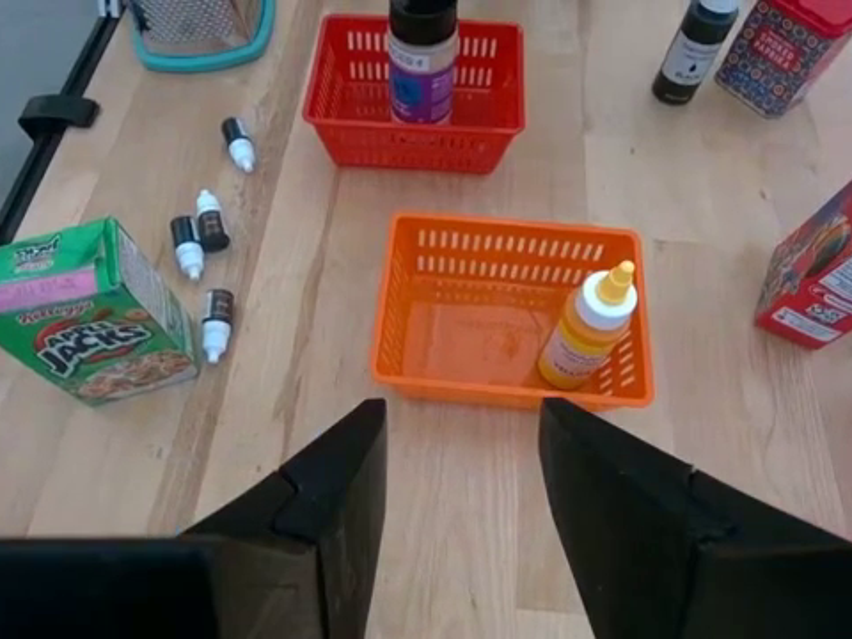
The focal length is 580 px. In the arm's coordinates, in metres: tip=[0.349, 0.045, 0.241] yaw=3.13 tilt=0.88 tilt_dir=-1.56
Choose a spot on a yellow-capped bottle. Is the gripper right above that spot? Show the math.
Yellow-capped bottle: pixel (590, 327)
Going straight down, the gripper lands at: (440, 574)
Offset right in the image ≈ 0.078 m
Offset up in the image ≈ 0.105 m
Image right, in the arm's axes = (cos(yaw), sin(yaw)) = (cos(3.13), sin(3.13)) = (-1.000, 0.012)
Image up, in the arm's axes = (-sin(yaw), cos(yaw)) = (-0.012, -1.000)
Move = offset right · image right + offset up · image up = 0.078 · (-1.000, 0.012) + 0.105 · (-0.012, -1.000) = (-0.079, -0.104) m
Goal = tip + move = (0.349, 0.045) + (-0.079, -0.104) = (0.270, -0.059) m
Distance to move = √((-0.079)² + (-0.104)²) = 0.131 m
Lined up (within 0.02 m)? 0.131 ≥ 0.02, so no
